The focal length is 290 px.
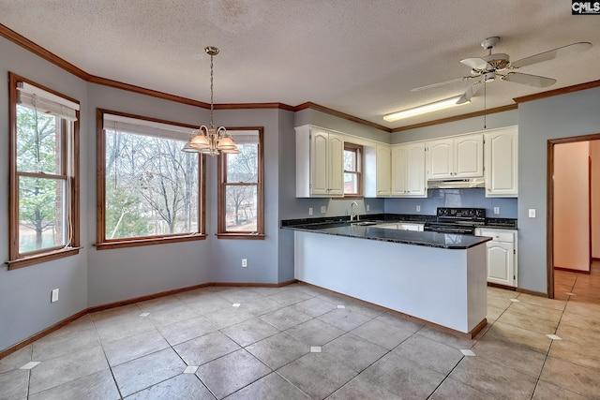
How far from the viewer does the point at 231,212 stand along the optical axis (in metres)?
4.30

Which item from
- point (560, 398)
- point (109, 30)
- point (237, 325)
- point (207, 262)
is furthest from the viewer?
point (207, 262)

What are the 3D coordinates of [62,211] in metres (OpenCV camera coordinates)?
(-2.48, 0.12, 3.04)

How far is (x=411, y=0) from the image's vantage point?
78.9 inches

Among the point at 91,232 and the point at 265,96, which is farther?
the point at 265,96

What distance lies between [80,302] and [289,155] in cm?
309

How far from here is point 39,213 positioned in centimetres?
282

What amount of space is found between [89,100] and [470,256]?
432cm

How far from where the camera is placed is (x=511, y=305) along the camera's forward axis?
351 cm

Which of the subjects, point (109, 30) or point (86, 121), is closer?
point (109, 30)

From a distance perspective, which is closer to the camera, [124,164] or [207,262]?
[124,164]

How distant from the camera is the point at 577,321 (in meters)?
3.04

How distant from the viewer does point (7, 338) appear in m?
2.42

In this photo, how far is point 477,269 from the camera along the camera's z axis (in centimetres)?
286

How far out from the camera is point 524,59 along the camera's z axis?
2.19 m

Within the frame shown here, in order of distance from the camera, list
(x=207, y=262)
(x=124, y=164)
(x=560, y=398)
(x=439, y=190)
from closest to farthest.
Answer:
(x=560, y=398)
(x=124, y=164)
(x=207, y=262)
(x=439, y=190)

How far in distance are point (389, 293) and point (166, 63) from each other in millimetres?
3397

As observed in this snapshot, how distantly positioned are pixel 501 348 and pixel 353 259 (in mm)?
1631

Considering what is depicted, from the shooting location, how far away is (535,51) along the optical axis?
271cm

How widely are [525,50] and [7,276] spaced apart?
497cm

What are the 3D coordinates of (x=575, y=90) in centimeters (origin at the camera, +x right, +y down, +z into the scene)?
(335, -134, 354)

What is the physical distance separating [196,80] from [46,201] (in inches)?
77.9

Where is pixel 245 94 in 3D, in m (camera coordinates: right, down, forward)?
(-0.72, -1.40, 3.83)
